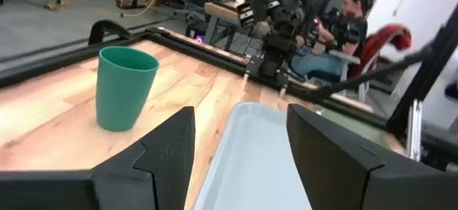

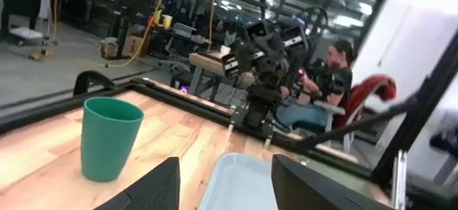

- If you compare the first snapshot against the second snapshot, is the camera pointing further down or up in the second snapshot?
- Up.
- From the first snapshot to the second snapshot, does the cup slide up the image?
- No.
